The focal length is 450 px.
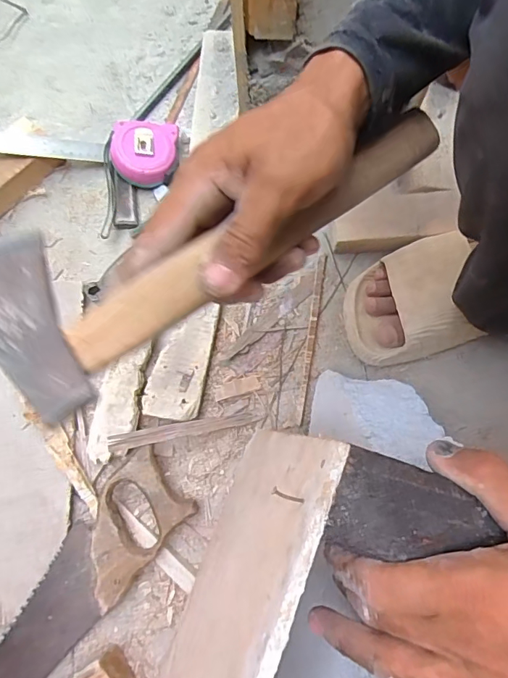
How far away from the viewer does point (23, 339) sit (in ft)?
0.686

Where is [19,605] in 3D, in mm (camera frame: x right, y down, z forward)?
(-225, 256, 441)

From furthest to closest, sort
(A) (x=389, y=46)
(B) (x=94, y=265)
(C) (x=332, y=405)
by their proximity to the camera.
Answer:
(B) (x=94, y=265) → (C) (x=332, y=405) → (A) (x=389, y=46)

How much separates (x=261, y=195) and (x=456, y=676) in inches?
9.17

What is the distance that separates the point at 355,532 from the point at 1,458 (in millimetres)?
405

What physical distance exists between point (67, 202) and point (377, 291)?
40.2 centimetres

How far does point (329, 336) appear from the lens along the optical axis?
52.9cm

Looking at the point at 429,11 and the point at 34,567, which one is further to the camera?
the point at 34,567

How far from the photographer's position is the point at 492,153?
7.37 inches

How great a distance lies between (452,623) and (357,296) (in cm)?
36.1

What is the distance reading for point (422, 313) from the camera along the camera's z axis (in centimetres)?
47.1

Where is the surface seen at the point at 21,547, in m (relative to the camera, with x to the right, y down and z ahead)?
(-0.229, 0.206, 0.452)

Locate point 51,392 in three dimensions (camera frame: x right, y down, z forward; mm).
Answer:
(-90, 24, 201)

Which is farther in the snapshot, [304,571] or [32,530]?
[32,530]

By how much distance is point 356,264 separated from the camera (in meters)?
0.546

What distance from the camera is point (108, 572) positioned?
1.444 ft

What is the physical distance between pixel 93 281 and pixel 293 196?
38.0cm

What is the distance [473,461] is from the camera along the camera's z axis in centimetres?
22.2

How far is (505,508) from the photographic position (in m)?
0.208

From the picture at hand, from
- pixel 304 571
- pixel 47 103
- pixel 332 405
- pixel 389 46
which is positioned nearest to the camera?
pixel 304 571

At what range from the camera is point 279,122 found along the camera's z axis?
214 millimetres

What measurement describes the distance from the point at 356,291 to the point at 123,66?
466 mm

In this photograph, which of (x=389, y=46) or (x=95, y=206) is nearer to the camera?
(x=389, y=46)
